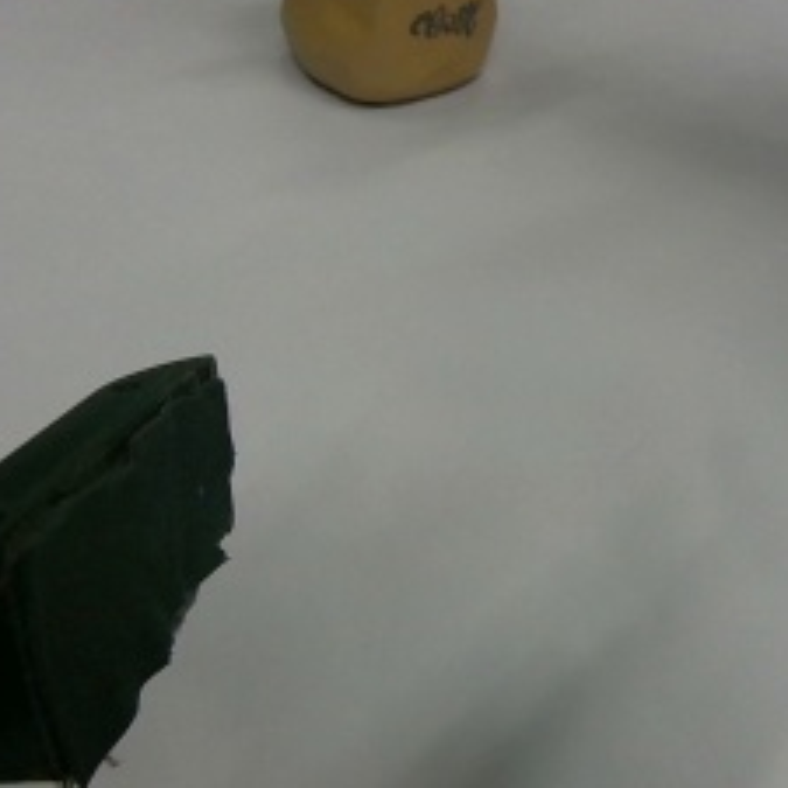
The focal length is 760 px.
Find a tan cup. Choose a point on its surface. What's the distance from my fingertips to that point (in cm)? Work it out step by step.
Where the fingertips would meet: at (576, 411), depth: about 11.2 cm
Tan cup: at (390, 8), depth: about 26.2 cm
Ahead = object depth - fingertip depth = 26.2 - 11.2 = 15.0 cm
Right of the fingertips: about -5.0 cm
Down from the fingertips: about -13.1 cm
Distance = sqrt(ahead^2 + right^2 + down^2) = sqrt(15.0^2 + (-5.0)^2 + (-13.1)^2) = 20.5 cm
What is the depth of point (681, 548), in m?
0.183
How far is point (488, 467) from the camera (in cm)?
18.9
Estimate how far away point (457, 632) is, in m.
0.159
